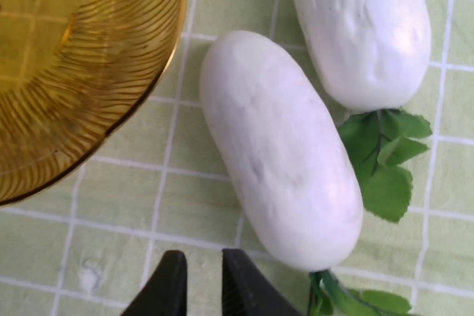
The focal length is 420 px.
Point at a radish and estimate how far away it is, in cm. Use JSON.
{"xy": [273, 130], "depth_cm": 18.4}
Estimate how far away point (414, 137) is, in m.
0.217
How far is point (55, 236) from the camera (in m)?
0.240
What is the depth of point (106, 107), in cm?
22.9
